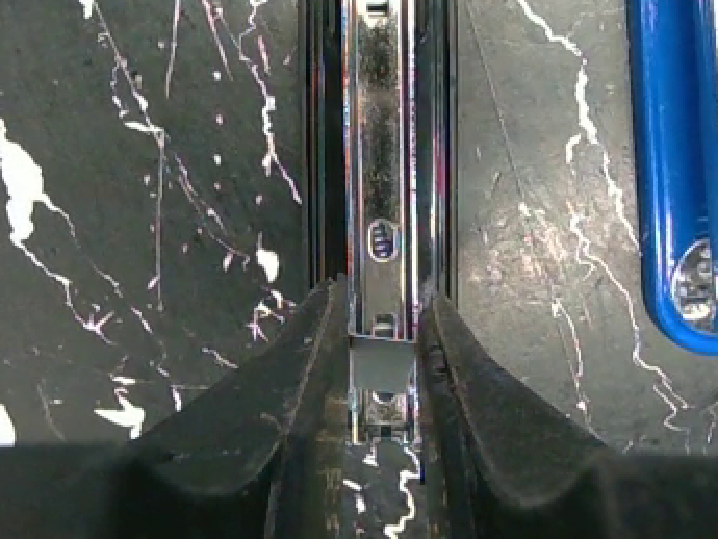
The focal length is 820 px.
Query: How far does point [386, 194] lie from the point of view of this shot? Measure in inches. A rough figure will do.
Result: 7 inches
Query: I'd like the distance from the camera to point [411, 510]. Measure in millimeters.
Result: 242 millimeters
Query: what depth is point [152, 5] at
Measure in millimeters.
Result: 202 millimeters
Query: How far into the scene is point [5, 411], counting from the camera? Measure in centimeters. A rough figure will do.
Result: 24 centimeters
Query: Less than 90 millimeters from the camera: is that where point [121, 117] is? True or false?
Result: false
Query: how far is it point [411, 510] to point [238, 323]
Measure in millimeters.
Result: 75 millimeters
